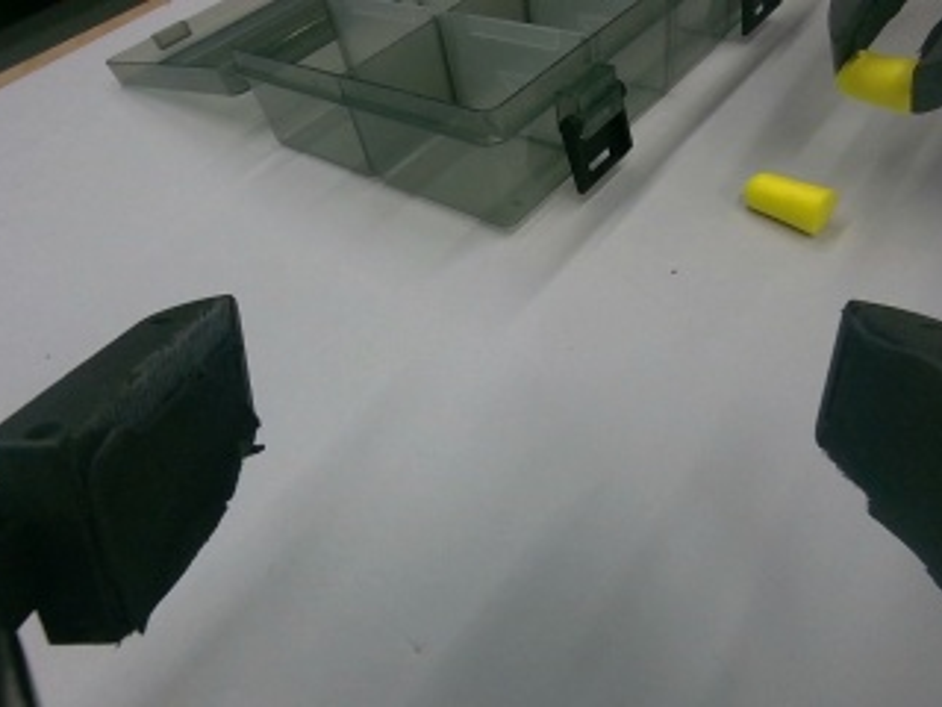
[INFO] farther from camera (the held earplug vs the box): box
[INFO] object length the held earplug (mm): 18
